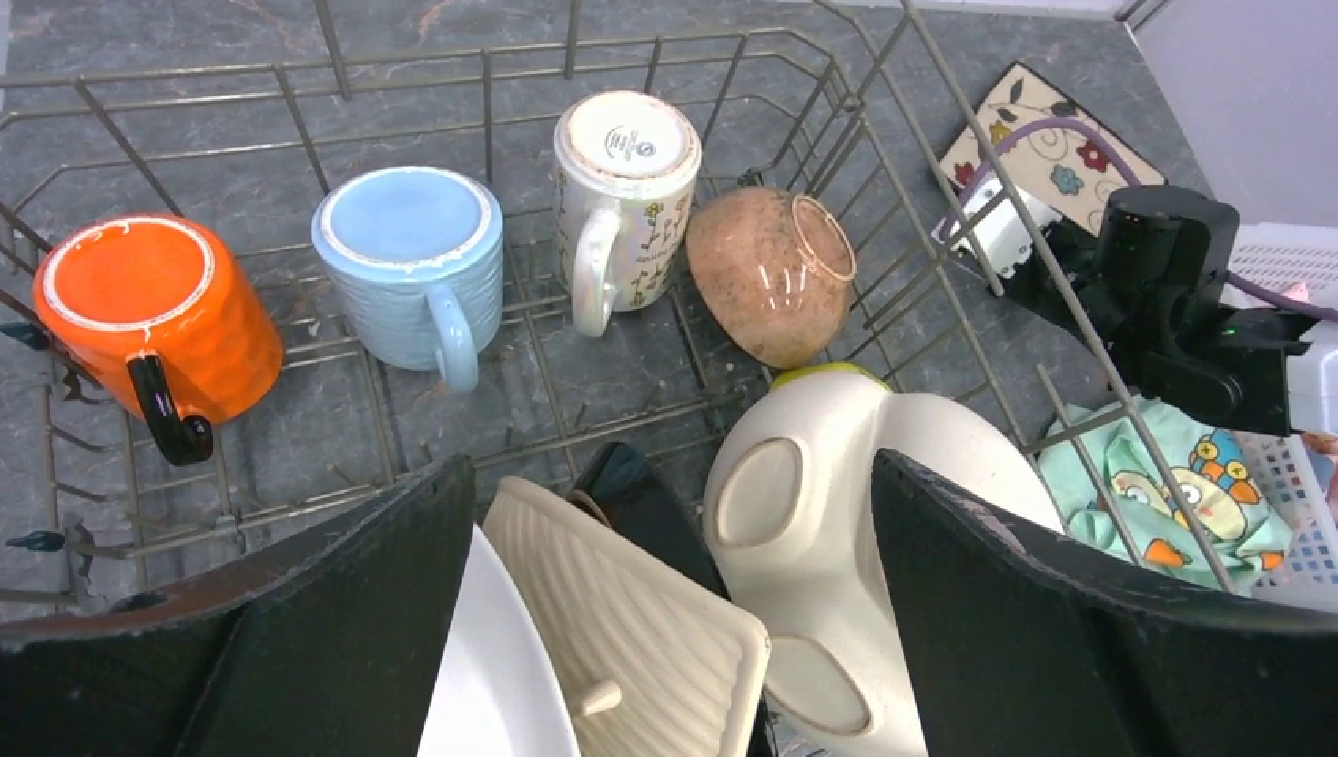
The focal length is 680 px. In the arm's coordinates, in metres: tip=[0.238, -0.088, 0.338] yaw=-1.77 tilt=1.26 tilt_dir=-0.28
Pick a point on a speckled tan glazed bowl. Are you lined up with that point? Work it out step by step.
Speckled tan glazed bowl: pixel (769, 245)
Where the gripper would land if lowered vertically: (597, 544)
Offset right in the image ≈ 0.106 m
Offset up in the image ≈ 0.190 m
Image right, in the arm's axes = (cos(yaw), sin(yaw)) = (cos(-1.77), sin(-1.77)) = (-0.198, -0.980)
Image up, in the arm's axes = (-sin(yaw), cos(yaw)) = (0.980, -0.198)
Move = offset right × image right + offset up × image up = 0.106 × (-0.198, -0.980) + 0.190 × (0.980, -0.198) = (0.165, -0.142) m
Goal = tip + move = (0.238, -0.088) + (0.165, -0.142) = (0.403, -0.230) m
Length of the move = √(0.165² + (-0.142)²) = 0.218 m
Lined up (within 0.02 m)? 0.218 ≥ 0.02, so no
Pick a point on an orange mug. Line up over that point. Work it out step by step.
Orange mug: pixel (145, 303)
Where the gripper would land if lowered vertically: (597, 544)
Offset right in the image ≈ -0.212 m
Offset up in the image ≈ 0.116 m
Image right, in the arm's axes = (cos(yaw), sin(yaw)) = (cos(-1.77), sin(-1.77)) = (-0.198, -0.980)
Image up, in the arm's axes = (-sin(yaw), cos(yaw)) = (0.980, -0.198)
Move = offset right × image right + offset up × image up = -0.212 × (-0.198, -0.980) + 0.116 × (0.980, -0.198) = (0.156, 0.185) m
Goal = tip + move = (0.238, -0.088) + (0.156, 0.185) = (0.394, 0.097) m
Length of the move = √(0.156² + 0.185²) = 0.242 m
Lined up before moving (within 0.02 m)? 0.242 ≥ 0.02, so no
